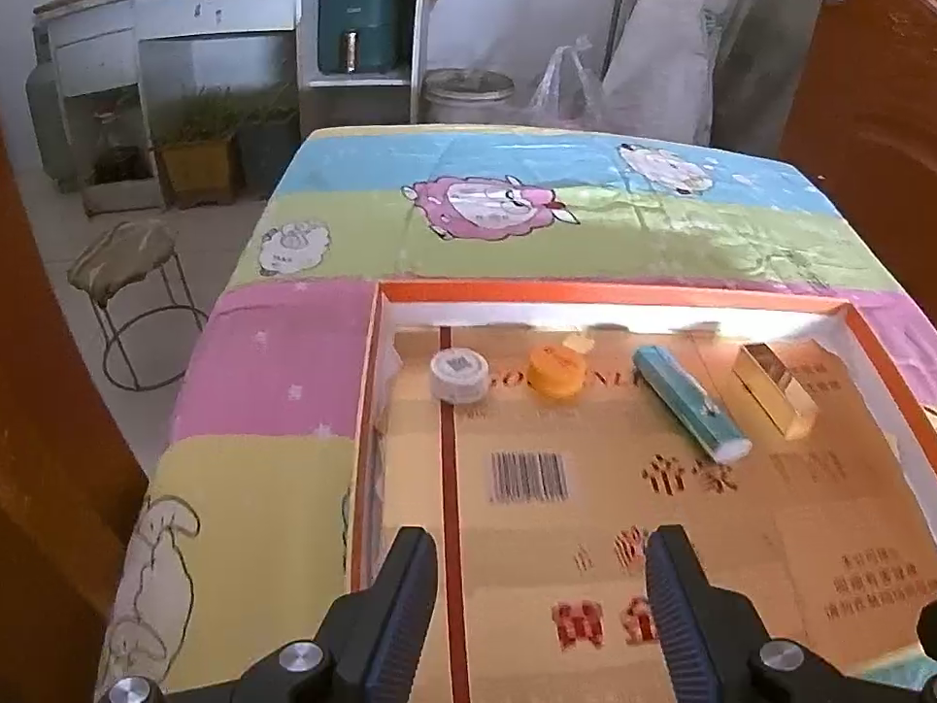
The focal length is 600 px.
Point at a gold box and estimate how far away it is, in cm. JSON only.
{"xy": [776, 389], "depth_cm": 30.6}
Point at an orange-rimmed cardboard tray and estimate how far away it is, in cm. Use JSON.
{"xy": [611, 292], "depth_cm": 33.4}
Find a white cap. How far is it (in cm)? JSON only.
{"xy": [457, 377], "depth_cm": 28.8}
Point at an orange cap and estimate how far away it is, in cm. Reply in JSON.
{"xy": [557, 372], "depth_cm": 30.2}
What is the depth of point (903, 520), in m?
0.274
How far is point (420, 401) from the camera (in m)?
0.287
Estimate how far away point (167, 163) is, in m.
1.459
